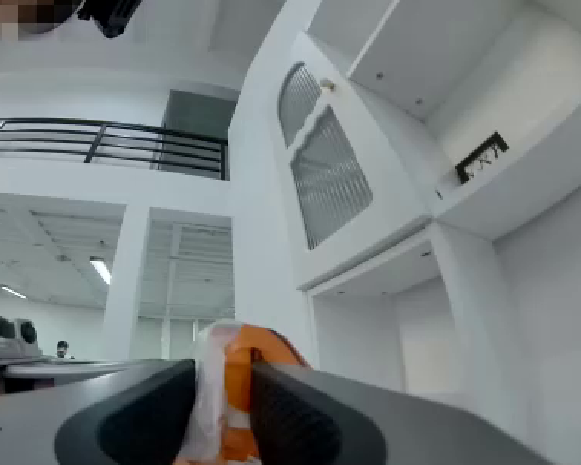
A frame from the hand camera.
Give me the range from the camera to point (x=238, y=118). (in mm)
2193 millimeters.
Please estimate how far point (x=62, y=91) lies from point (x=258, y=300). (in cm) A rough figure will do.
402 centimeters.
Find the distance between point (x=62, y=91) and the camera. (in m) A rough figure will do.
2.03 meters.
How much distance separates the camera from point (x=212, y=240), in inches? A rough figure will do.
100 inches.
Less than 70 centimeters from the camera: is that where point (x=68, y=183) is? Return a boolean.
False
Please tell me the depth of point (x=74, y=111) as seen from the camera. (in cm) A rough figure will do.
203 centimeters.
